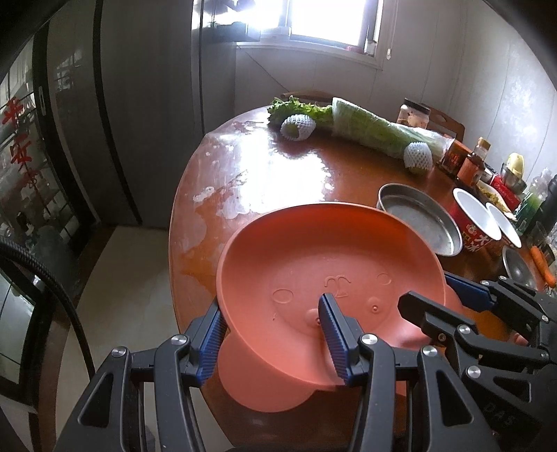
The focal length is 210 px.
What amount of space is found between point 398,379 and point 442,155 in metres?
0.517

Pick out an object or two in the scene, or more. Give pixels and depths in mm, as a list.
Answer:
- tabletop (279, 167): 298 mm

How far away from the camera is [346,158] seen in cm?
34.7

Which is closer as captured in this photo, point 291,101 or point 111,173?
point 291,101

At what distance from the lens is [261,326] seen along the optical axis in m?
0.110

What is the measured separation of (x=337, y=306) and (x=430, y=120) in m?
1.472

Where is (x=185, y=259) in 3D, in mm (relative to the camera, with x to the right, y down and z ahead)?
(-82, 16, 179)

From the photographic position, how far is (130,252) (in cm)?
103.0

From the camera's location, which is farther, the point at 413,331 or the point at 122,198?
the point at 122,198

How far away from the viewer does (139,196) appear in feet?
3.183

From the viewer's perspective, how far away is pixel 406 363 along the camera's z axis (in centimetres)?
6.3

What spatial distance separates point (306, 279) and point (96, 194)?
145.0cm

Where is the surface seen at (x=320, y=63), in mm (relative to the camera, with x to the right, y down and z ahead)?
(266, -1089, 938)

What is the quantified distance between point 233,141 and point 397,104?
1369 millimetres

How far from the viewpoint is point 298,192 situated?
260 millimetres

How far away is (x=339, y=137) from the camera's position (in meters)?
0.396

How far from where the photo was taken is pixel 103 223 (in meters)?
1.146

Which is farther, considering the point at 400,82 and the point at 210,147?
the point at 400,82
